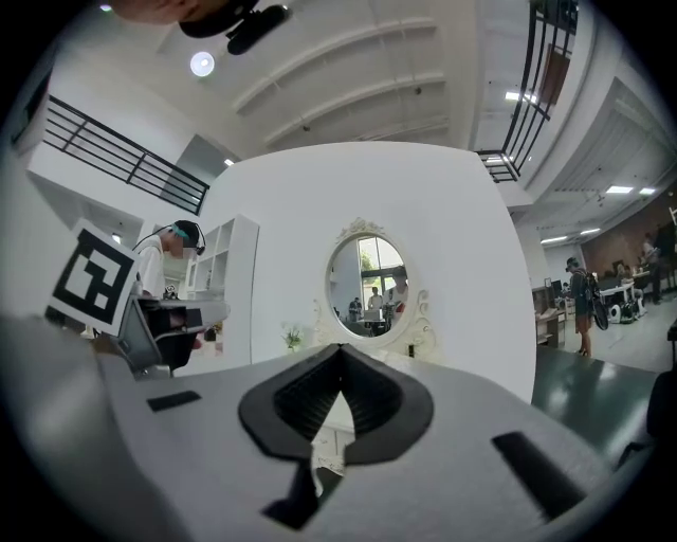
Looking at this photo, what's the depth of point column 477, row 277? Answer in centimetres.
Approximately 63.6 cm.
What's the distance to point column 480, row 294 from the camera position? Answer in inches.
Looks like 24.1 in.
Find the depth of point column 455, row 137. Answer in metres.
It's roughly 2.854 m from the lens.
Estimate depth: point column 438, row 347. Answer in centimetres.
Approximately 61.9 cm.
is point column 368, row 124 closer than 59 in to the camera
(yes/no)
No
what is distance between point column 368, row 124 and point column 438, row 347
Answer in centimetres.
Around 511.4 cm.
